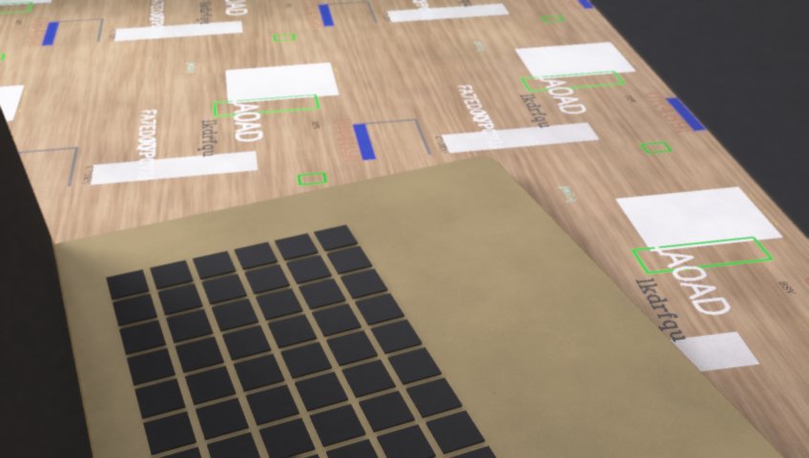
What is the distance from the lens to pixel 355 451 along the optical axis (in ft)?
1.13

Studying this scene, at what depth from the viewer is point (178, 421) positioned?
0.36m

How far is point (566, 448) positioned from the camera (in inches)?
13.63

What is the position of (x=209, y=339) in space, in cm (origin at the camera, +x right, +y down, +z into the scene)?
(-7.8, 4.4, 39.4)

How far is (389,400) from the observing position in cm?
36.5

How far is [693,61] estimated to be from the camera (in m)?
2.30

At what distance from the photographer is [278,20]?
0.71 meters

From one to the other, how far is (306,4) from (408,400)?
44.0 cm

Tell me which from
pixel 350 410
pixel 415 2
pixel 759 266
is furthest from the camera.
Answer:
pixel 415 2

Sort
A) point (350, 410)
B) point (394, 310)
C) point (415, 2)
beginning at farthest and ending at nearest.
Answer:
point (415, 2) > point (394, 310) > point (350, 410)

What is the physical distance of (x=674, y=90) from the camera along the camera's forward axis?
2.17m

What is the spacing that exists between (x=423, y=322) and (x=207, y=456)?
4.17 inches

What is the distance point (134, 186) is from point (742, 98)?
1863 millimetres

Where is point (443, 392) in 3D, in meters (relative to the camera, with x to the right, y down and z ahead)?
(0.014, 0.061, 0.369)

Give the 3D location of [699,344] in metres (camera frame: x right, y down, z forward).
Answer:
(0.124, 0.049, 0.411)

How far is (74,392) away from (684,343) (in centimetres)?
24.2

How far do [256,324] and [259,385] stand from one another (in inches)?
1.49

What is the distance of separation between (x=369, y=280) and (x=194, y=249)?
8.4cm

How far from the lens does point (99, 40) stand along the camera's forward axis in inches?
26.65

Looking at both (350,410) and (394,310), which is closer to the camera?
(350,410)

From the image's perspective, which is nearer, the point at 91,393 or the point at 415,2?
the point at 91,393

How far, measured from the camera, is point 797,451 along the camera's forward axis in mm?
361

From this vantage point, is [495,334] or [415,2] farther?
[415,2]
